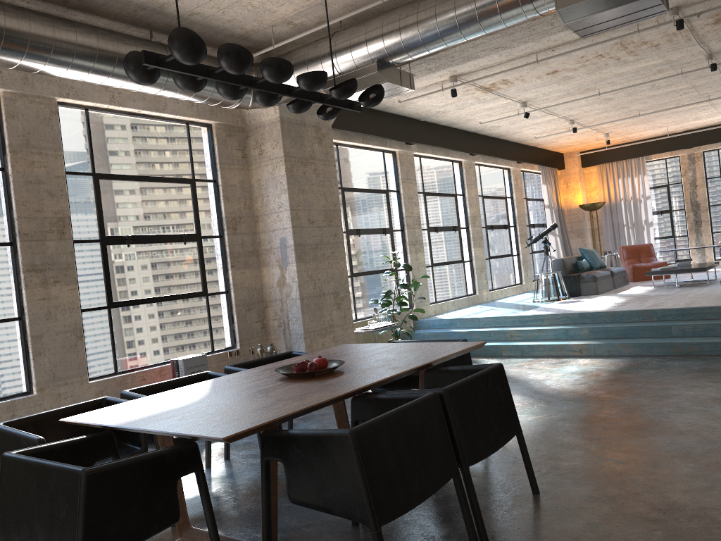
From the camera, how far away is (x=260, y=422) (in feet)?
8.81

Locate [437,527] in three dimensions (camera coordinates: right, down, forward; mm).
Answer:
(396, 1319, 3209)

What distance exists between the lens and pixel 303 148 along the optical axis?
7263mm

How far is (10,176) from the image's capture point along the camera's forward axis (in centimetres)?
520

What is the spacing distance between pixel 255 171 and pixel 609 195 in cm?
1102

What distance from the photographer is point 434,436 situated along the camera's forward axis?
2883 mm

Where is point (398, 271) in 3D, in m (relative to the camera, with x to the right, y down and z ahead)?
(0.60, 0.02, 9.79)

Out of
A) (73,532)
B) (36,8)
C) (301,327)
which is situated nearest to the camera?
(73,532)

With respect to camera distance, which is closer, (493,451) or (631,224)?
(493,451)

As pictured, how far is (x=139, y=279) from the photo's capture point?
613cm

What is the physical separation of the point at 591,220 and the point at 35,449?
15.1 meters

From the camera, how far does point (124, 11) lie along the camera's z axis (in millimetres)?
5398

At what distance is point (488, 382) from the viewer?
3401 millimetres

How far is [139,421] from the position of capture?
117 inches

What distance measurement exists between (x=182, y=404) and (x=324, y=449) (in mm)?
1094

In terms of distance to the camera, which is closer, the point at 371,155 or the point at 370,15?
the point at 370,15

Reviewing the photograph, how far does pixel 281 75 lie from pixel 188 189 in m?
3.45

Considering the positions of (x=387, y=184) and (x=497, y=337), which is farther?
(x=387, y=184)

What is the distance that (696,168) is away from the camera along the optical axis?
1436 cm

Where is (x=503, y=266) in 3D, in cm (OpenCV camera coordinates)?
(294, -8, 1289)

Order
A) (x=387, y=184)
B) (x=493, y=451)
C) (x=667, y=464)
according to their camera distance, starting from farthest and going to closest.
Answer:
(x=387, y=184), (x=667, y=464), (x=493, y=451)

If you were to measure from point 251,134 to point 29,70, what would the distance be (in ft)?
8.97

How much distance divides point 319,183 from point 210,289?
70.6 inches
